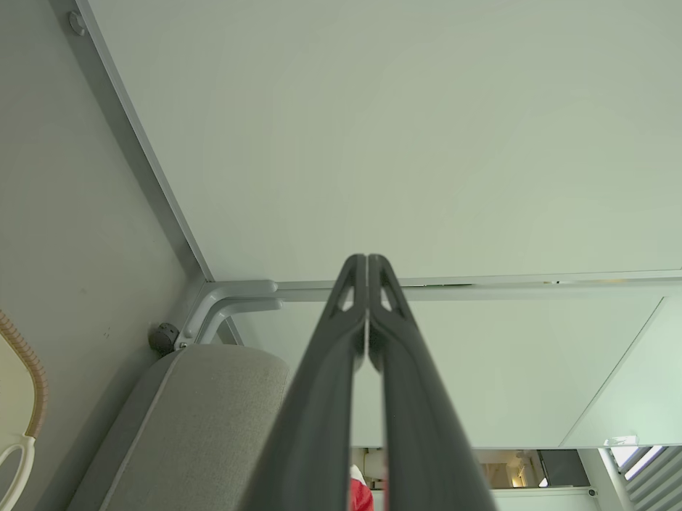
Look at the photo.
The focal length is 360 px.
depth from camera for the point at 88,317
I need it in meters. 0.592
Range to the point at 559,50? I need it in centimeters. 49.4
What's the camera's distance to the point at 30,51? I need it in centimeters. 49.0
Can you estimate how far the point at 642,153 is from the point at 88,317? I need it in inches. 38.5
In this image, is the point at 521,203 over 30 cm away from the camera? Yes
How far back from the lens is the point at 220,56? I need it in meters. 0.541
